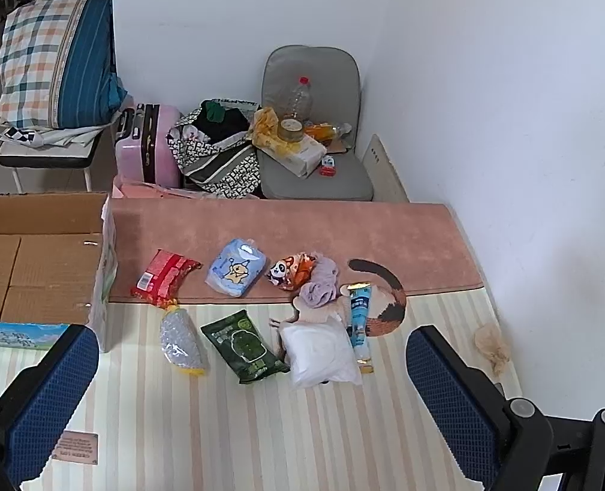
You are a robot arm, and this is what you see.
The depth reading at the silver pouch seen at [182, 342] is 54cm.
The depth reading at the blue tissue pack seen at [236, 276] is 66cm.
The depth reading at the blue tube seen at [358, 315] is 69cm.
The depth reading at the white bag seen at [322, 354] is 60cm.
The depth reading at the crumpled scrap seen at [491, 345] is 71cm.
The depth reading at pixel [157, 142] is 115cm.
